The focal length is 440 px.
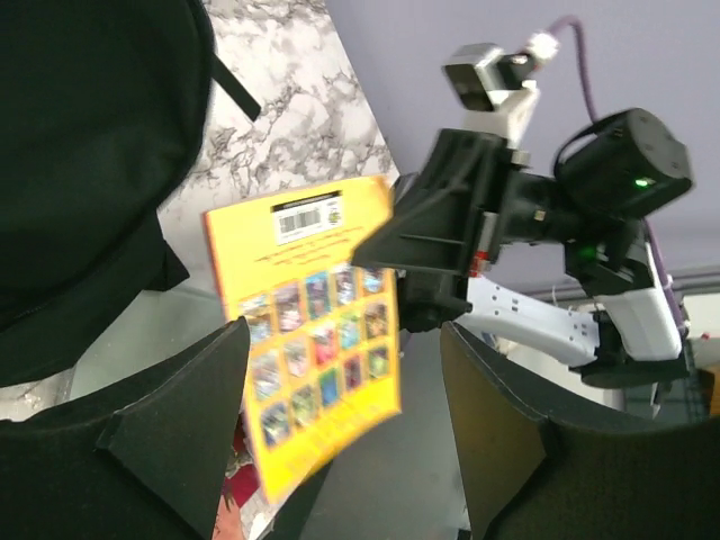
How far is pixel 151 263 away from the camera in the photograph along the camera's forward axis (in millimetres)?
304

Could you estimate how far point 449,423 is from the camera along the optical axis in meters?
0.80

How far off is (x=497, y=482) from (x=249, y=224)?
0.19 meters

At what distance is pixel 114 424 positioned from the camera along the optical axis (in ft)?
0.23

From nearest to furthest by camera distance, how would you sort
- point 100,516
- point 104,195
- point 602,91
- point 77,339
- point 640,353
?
point 100,516 → point 104,195 → point 77,339 → point 640,353 → point 602,91

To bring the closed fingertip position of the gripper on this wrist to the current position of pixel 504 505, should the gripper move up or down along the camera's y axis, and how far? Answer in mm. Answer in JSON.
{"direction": "down", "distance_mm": 25}

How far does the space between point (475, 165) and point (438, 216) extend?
42 millimetres

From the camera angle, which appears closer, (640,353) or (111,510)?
(111,510)

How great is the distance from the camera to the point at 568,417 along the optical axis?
7.0 cm

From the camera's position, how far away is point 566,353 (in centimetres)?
55.0

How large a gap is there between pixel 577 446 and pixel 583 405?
0.089ft

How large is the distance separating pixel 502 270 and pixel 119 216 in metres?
0.75

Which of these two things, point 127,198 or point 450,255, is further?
point 450,255

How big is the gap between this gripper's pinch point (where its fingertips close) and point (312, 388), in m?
0.16

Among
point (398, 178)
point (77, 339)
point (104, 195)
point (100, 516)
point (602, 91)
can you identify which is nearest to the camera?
point (100, 516)

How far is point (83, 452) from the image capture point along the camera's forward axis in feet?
0.20

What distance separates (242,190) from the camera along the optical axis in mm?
456

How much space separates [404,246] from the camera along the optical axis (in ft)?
1.01

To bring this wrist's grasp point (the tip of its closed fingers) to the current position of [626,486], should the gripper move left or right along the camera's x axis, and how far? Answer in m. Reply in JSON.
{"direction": "right", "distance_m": 0.037}

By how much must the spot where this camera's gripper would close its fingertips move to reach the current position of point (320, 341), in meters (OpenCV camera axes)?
(-0.022, 0.025, 0.144)

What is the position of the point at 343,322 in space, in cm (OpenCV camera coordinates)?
(-1.4, 3.2, 30.5)

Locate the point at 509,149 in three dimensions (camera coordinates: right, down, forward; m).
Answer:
(0.098, -0.085, 0.296)

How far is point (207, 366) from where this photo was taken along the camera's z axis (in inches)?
4.27

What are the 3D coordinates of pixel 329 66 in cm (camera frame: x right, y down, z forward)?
(-4.9, -29.4, 61.9)

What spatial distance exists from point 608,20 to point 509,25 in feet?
0.40

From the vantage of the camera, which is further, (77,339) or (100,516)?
(77,339)

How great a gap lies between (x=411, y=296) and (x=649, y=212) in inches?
9.89
